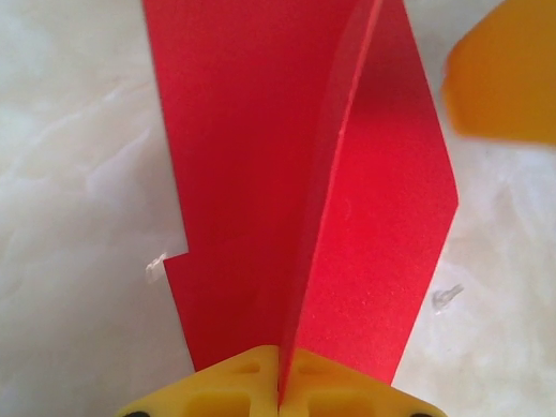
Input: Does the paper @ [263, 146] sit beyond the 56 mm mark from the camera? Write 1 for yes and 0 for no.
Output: 1
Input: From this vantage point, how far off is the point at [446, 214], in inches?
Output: approx. 5.6 in
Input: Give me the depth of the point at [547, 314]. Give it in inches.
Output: approx. 6.1 in
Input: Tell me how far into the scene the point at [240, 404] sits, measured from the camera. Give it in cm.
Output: approx. 7.1 cm
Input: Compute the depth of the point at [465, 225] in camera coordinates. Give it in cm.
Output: approx. 14.5 cm
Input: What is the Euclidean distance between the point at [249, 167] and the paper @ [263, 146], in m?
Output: approx. 0.008 m
